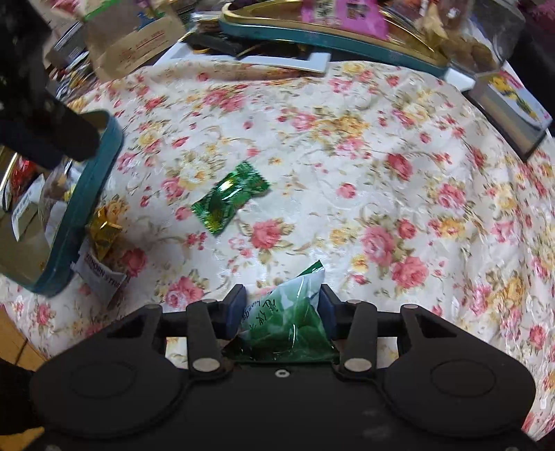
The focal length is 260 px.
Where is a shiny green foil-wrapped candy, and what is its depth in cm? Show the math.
Pixel: (230, 197)
Edges: (202, 222), (259, 173)
Size in the image = sqrt((259 - 202)^2 + (222 - 173)^2) = 75 px
Actual size: about 5.7 cm
Distance = focal length * actual size / size in the image = 260 * 5.7 / 75 = 19.8 cm
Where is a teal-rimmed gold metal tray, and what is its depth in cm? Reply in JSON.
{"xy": [86, 194], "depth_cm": 18.6}
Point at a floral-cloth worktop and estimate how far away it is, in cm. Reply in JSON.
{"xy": [364, 138], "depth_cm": 21.2}
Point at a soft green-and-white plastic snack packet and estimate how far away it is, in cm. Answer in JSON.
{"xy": [287, 322], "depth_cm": 11.5}
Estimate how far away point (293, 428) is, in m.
0.038
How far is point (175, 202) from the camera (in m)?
0.196
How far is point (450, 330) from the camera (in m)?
0.066
